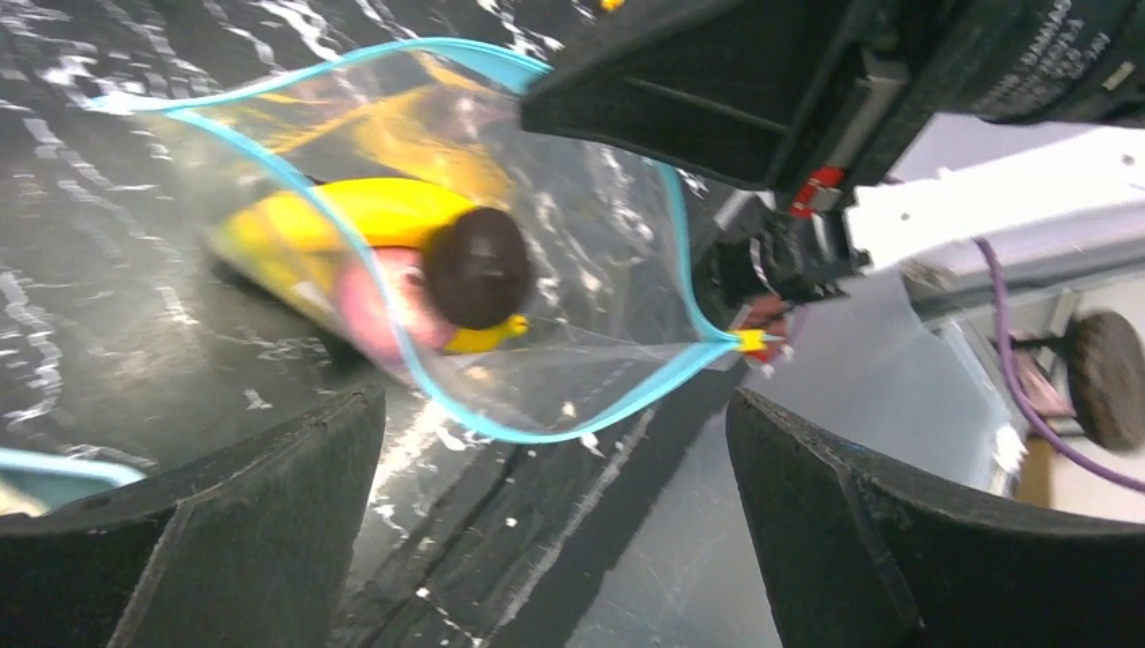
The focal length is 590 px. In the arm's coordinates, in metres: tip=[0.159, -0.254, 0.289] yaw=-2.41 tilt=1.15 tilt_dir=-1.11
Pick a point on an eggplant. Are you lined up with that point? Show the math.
Eggplant: at (475, 263)
Where the gripper would land, going straight down: (340, 428)
Gap right in the image ≈ 0.040 m
Gap up in the image ≈ 0.085 m
Image right, in the arm's axes = (cos(yaw), sin(yaw)) = (cos(-2.41), sin(-2.41)) = (-0.744, -0.668)
Image up, in the arm's axes = (-sin(yaw), cos(yaw)) = (0.668, -0.744)
Move = gap right · image right + gap up · image up = 0.040 · (-0.744, -0.668) + 0.085 · (0.668, -0.744) = (0.027, -0.090) m
New position = tip + move = (0.159, -0.254) + (0.027, -0.090) = (0.186, -0.344) m
Distance to move = √(0.027² + (-0.090)²) = 0.094 m
Lined up (within 0.02 m)? 0.094 ≥ 0.02, so no
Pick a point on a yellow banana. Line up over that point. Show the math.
Yellow banana: at (365, 215)
Where the gripper would land, going straight down: (340, 428)
Gap right in the image ≈ -0.014 m (as if seen from straight overhead; perspective puts the point's pixel right of the landing spot)
Gap up in the image ≈ 0.110 m
Image right, in the arm's axes = (cos(yaw), sin(yaw)) = (cos(-2.41), sin(-2.41)) = (-0.744, -0.668)
Image up, in the arm's axes = (-sin(yaw), cos(yaw)) = (0.668, -0.744)
Move = gap right · image right + gap up · image up = -0.014 · (-0.744, -0.668) + 0.110 · (0.668, -0.744) = (0.084, -0.072) m
New position = tip + move = (0.159, -0.254) + (0.084, -0.072) = (0.243, -0.326) m
Distance to move = √(0.084² + (-0.072)²) = 0.111 m
Already lined up (within 0.02 m)? 0.111 ≥ 0.02, so no
